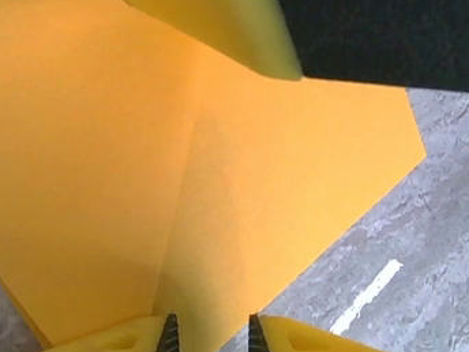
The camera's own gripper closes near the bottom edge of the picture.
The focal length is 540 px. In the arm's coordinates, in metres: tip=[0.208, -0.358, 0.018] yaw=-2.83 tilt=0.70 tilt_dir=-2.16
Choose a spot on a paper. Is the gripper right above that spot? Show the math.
Paper: at (123, 171)
Spot straight below the gripper: (193, 334)
Error right in the image ≈ -0.014 m
Error up in the image ≈ 0.031 m
Image right, in the arm's axes = (cos(yaw), sin(yaw)) = (cos(-2.83), sin(-2.83)) = (-0.952, -0.307)
Image up, in the arm's axes = (-sin(yaw), cos(yaw)) = (0.307, -0.952)
Move = error right × image right + error up × image up = -0.014 × (-0.952, -0.307) + 0.031 × (0.307, -0.952) = (0.023, -0.025) m
New position = tip + move = (0.208, -0.358) + (0.023, -0.025) = (0.231, -0.383) m
Length of the move = √(0.023² + (-0.025)²) = 0.034 m
Lined up (within 0.02 m)? 0.034 ≥ 0.02, so no
